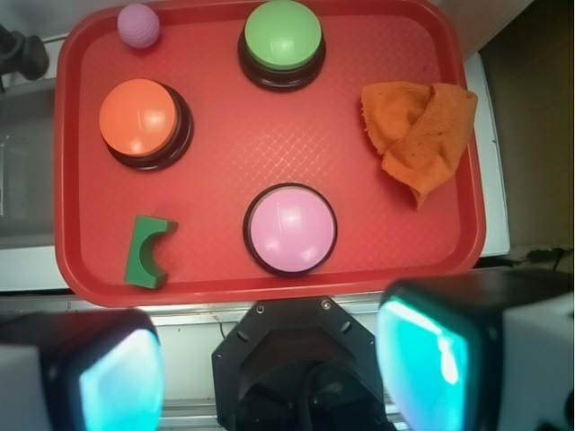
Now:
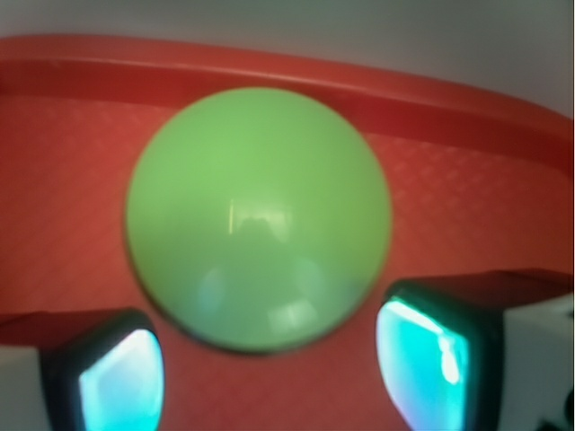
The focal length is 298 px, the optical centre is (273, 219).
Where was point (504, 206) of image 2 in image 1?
[381, 36]
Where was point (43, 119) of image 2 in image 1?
[200, 28]
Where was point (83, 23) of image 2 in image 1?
out of view
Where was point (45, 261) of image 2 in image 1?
[212, 75]
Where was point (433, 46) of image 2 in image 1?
out of view
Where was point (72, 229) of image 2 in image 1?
[220, 63]
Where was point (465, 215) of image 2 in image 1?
[365, 41]
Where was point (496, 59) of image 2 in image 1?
out of view
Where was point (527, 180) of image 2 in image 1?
[392, 25]
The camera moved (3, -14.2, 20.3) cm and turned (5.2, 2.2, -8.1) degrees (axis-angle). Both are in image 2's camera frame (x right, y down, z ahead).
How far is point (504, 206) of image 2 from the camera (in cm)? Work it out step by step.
Same point in image 1: (381, 36)
Lens distortion: too large to triangulate
Depth by eye ≈ 11.8 cm
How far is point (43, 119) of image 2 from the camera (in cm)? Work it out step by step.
Same point in image 1: (200, 28)
Lens distortion: too large to triangulate
Depth by eye ≈ 10.9 cm
